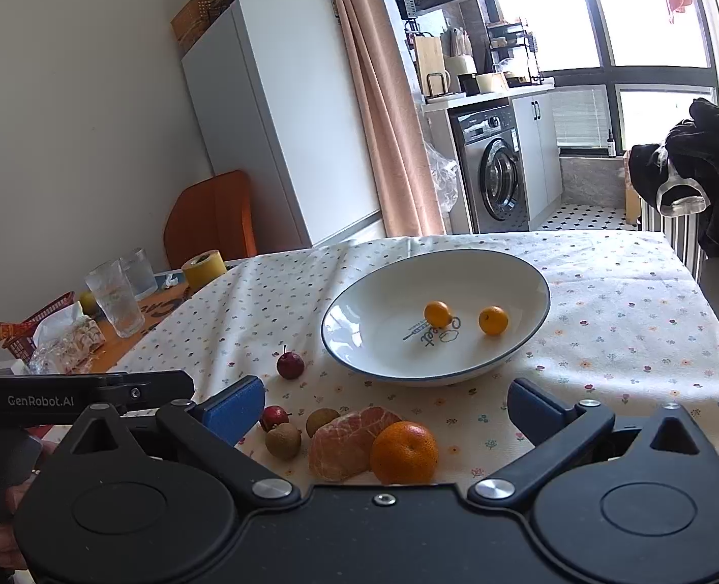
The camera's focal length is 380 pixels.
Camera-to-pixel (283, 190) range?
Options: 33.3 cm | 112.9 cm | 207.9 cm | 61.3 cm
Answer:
112.9 cm
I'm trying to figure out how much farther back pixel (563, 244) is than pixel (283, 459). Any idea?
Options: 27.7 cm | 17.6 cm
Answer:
17.6 cm
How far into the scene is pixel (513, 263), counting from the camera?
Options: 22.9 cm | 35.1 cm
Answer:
35.1 cm
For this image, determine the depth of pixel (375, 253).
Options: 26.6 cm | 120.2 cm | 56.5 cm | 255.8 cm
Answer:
56.5 cm
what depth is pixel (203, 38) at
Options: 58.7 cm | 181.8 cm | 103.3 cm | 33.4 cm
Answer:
103.3 cm
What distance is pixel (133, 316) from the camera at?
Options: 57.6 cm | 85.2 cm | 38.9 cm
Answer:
57.6 cm
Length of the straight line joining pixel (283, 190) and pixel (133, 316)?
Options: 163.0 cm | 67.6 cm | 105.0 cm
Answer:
67.6 cm
